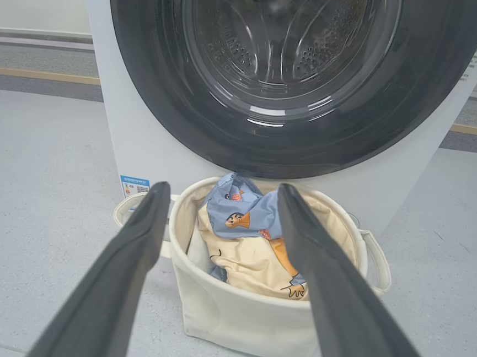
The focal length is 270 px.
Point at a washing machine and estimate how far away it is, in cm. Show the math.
Position in the image: (289, 74)
Edge pixels: (104, 101), (465, 101)
Size in the image = 465 − 104 = 361 px
Physical size ≈ 60.4 cm
Depth = focal length × physical size / size in the image = 270 × 60.4 / 361 = 45.2 cm
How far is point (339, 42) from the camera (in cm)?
40.4
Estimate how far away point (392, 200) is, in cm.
54.7
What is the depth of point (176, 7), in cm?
39.5
